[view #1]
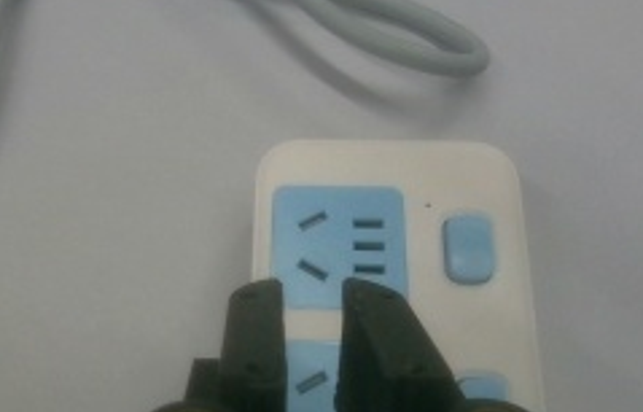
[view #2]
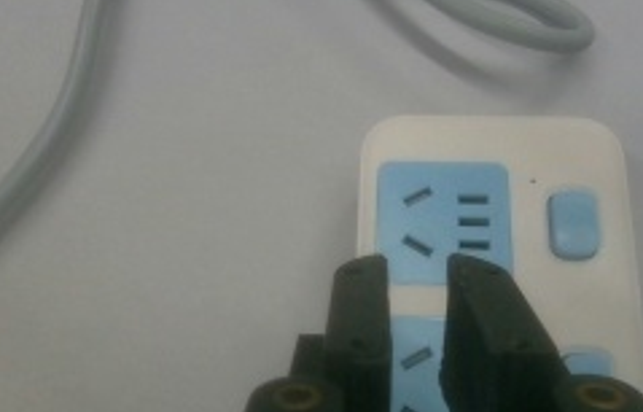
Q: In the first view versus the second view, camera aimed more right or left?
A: Right.
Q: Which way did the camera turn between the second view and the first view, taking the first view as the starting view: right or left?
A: Left.
